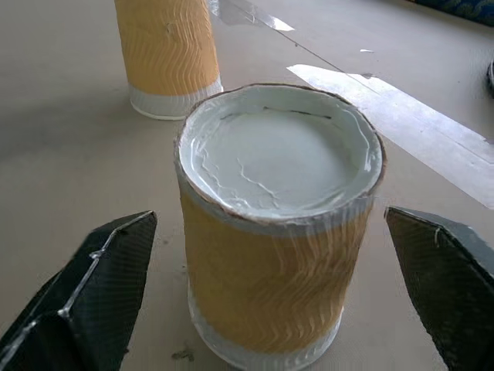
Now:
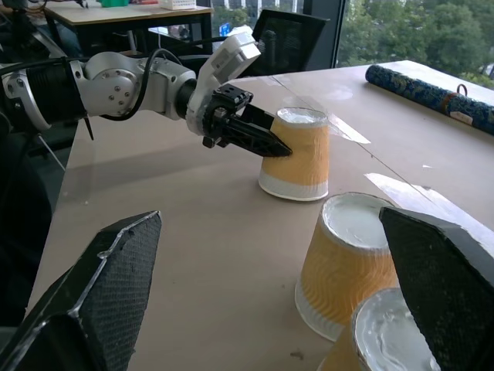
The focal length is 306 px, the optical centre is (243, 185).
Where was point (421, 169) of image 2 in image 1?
[360, 54]
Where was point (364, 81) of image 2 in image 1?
out of view
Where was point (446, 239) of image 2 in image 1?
on the gripper
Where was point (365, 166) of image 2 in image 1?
[288, 58]
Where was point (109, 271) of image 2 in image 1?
on the gripper
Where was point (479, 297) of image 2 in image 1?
on the gripper
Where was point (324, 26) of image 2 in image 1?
out of view
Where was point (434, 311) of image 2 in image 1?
on the gripper
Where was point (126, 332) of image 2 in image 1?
on the gripper
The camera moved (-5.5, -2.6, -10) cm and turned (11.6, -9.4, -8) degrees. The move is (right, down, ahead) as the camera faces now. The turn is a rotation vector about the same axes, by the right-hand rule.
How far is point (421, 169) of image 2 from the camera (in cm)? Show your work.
Match in image 1: (360, 54)
Lens distortion: small
Without the rotation = (360, 54) rotated by (-11.6, 9.4, 8) degrees = (426, 136)
Shift in y = 136 - 169 = -33 px
Pixels from centre = 136 - 185 = -49 px
Depth = (focal length · move down - pixels from centre · move ahead) / shift = (306 · (-2.6) - (-49) · (-10)) / (-33) = (-795.6 - 490) / (-33) = -1285.6 / (-33) = 39.0 cm
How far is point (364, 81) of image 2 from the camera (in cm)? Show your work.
Match in image 1: out of view, so can't triangulate
Depth ≈ 66.9 cm
